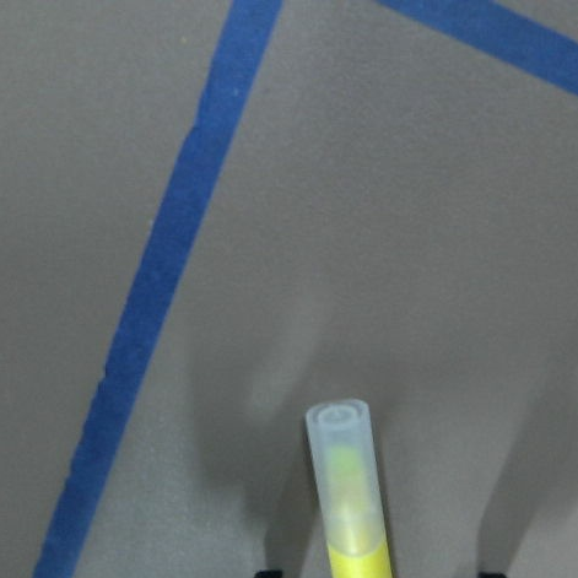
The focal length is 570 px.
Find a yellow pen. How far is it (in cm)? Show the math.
Location: (350, 502)
Edge pixels: (318, 501), (380, 492)
Size in pixels = √((380 − 318)² + (501 − 492)²) = 63 px
Actual size ≈ 1.6 cm
Depth = focal length × actual size / size in pixels = 570 × 1.6 / 63 = 14.5 cm
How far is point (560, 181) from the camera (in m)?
0.135
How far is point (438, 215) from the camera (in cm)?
13.6
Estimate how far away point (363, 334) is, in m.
0.142
